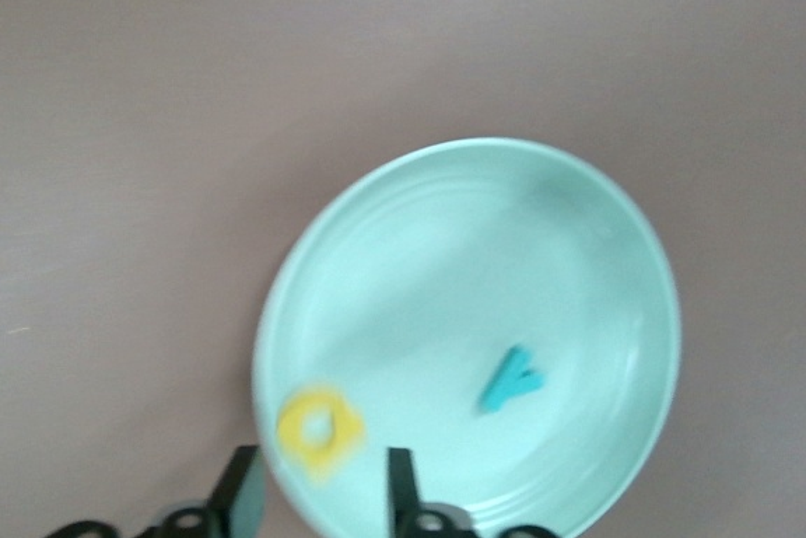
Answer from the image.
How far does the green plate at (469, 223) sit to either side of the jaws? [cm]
right by 6.1
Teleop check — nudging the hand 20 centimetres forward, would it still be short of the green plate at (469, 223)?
No
